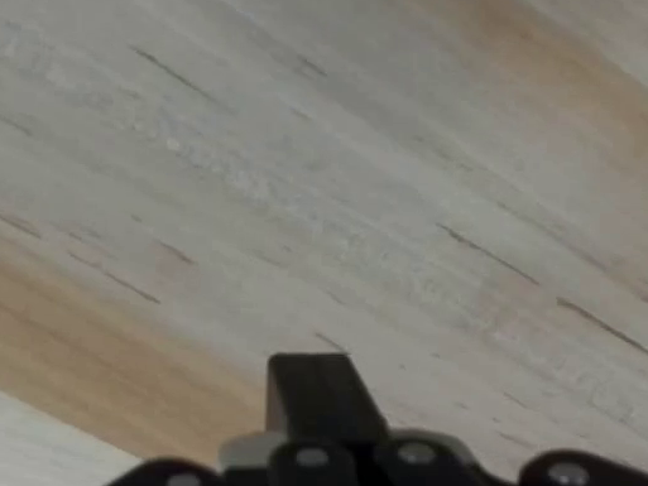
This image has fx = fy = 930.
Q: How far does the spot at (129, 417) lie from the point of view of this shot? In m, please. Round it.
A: 0.21 metres.
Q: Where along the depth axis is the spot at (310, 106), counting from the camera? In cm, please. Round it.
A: 21 centimetres.
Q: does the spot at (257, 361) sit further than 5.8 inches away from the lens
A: Yep.
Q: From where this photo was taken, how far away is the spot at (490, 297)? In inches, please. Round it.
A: 9 inches.
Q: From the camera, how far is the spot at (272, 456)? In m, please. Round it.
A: 0.13 metres.
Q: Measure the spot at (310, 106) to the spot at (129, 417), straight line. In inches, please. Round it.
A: 3 inches.
